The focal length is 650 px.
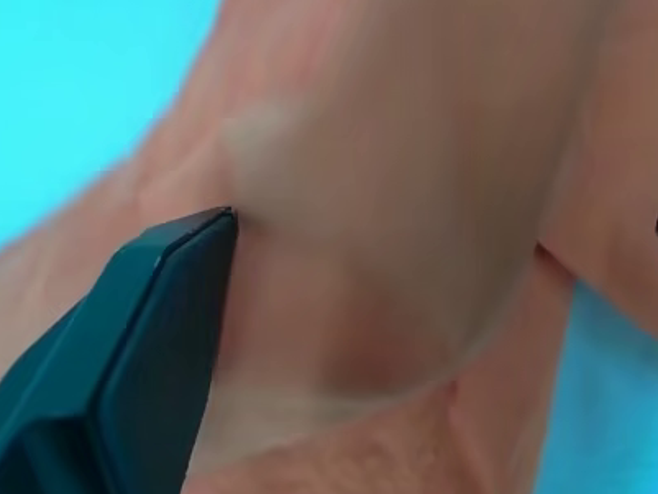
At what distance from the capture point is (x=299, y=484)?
15.2cm

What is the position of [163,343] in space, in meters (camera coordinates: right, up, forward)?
(-0.019, -0.011, 0.076)

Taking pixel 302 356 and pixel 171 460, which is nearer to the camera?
pixel 171 460

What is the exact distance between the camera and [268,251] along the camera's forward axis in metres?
0.107

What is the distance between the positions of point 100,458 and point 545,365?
0.340 ft

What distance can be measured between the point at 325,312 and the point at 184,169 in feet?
0.124

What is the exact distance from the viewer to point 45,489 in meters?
0.065

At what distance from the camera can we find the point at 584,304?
141 millimetres

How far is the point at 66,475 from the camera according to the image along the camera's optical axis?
6.6cm

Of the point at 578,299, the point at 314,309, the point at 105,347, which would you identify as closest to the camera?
the point at 105,347

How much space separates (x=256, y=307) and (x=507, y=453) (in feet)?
0.239

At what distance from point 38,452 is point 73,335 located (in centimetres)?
1.2

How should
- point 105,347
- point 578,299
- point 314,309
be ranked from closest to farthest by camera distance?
point 105,347, point 314,309, point 578,299

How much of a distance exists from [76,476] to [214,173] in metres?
0.058

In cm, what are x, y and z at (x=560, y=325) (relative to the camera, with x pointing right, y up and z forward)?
(5.1, -1.7, 14.0)

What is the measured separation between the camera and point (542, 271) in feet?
0.443

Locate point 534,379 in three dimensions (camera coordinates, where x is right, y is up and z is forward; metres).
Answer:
(0.046, -0.029, 0.142)

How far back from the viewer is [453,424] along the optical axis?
0.468ft

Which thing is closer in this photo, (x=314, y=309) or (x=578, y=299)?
(x=314, y=309)

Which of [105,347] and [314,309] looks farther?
[314,309]

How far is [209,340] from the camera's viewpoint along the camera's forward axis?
0.095 m

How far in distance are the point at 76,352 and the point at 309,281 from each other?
4.5 centimetres

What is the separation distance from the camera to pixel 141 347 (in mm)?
72
